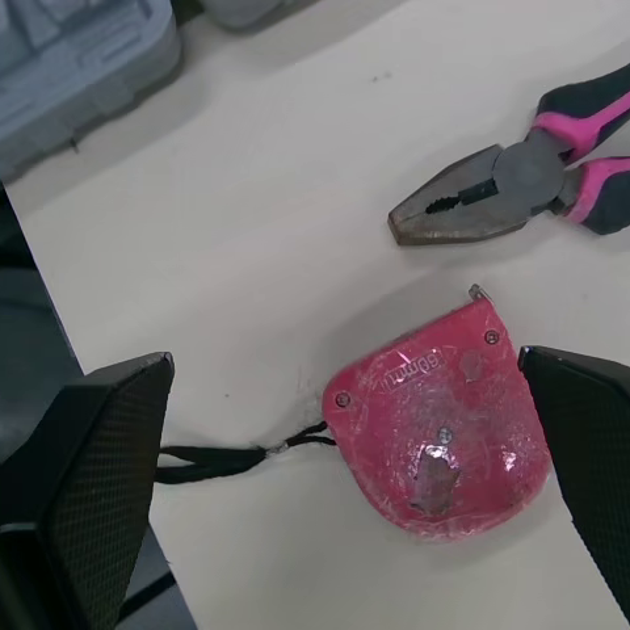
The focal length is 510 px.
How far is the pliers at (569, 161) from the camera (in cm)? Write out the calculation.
Actual size ≈ 4.8 cm
Edges: (541, 98), (601, 234)
Size in the image = √((601 - 541)² + (234 - 98)²) = 149 px
Distance from the camera = focal length · actual size / size in the image = 510 · 4.8 / 149 = 16.4 cm
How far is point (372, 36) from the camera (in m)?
0.191
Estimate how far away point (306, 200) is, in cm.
18.0
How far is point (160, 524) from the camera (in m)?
0.163
